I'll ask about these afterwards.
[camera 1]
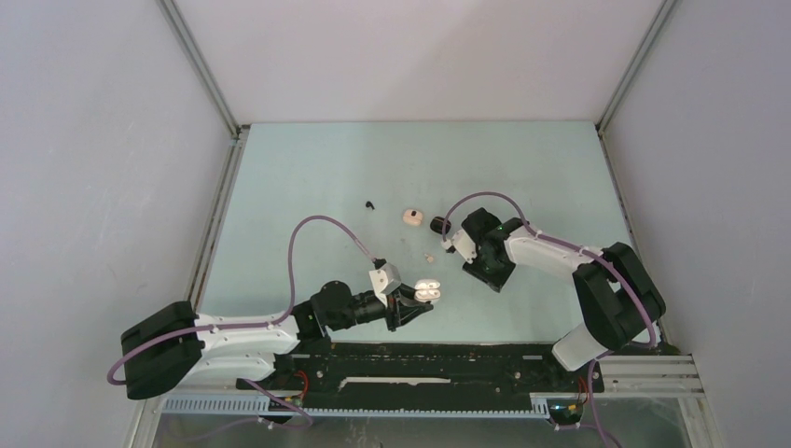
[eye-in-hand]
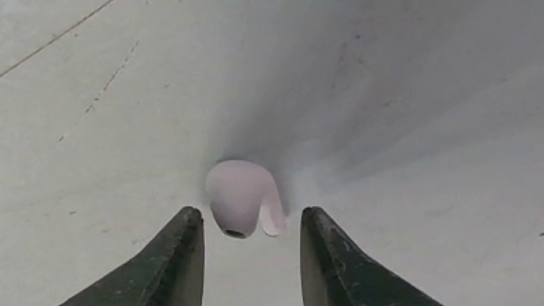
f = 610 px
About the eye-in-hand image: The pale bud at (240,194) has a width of 18 mm.
